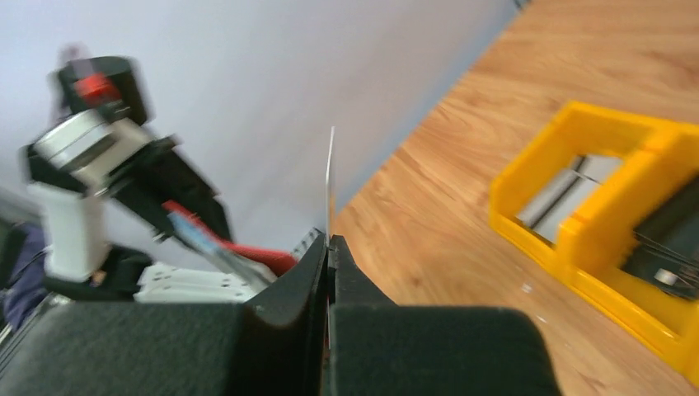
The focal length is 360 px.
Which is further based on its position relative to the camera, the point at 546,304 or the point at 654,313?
the point at 546,304

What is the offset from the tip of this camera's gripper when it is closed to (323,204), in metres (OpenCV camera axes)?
(-0.051, 0.001, 0.739)

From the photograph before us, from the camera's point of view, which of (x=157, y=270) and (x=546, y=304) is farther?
(x=157, y=270)

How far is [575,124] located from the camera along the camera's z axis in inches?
16.91

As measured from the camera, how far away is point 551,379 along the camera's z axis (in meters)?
0.03

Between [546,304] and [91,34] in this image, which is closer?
[546,304]

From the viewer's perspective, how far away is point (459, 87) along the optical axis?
784mm

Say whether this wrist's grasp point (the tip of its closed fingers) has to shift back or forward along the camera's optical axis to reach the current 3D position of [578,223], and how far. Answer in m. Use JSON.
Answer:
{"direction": "forward", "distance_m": 0.188}

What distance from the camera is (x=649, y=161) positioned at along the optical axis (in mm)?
324

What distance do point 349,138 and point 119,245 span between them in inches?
19.95

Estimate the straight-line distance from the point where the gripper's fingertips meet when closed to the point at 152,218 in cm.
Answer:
24.0

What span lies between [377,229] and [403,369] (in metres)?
0.69

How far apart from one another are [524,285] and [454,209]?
0.18 metres

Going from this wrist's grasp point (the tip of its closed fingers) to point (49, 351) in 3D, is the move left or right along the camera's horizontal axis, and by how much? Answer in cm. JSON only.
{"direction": "left", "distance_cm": 2.0}

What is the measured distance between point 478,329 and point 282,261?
8.29 inches

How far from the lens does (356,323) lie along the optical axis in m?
0.03

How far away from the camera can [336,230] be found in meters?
0.83

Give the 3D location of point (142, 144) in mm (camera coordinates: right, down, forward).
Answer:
(-177, -44, 305)

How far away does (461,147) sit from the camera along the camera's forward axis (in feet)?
2.18

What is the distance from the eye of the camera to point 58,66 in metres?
0.64

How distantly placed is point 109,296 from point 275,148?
42.9cm

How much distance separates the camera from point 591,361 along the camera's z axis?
33.6 cm

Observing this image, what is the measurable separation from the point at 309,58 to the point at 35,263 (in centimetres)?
71.8

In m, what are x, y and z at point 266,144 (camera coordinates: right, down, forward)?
(-0.178, -0.115, 0.795)

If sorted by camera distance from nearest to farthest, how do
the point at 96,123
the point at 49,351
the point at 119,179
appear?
the point at 49,351
the point at 96,123
the point at 119,179

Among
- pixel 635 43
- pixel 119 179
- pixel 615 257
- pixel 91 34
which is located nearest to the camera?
pixel 119 179

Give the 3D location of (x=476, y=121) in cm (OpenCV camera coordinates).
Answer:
(24.7, -14.1, 67.0)
